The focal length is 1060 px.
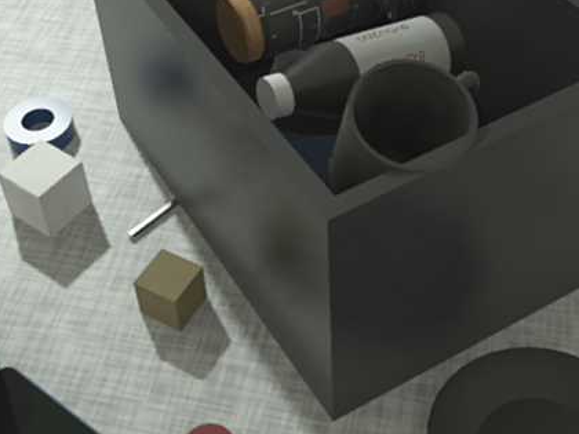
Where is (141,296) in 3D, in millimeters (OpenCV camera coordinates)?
(-115, 62, 824)

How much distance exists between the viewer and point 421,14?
916mm

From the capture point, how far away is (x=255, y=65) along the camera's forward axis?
1.024 meters

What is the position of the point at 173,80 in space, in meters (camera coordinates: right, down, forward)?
(-0.086, -0.101, 0.774)

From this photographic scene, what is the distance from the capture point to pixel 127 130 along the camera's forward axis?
985 mm

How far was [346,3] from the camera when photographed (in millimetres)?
876

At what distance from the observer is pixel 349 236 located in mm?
630

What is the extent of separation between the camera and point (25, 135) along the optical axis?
37.74 inches

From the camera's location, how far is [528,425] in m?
0.760

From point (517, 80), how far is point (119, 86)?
1.143ft

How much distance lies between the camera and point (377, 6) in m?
0.894
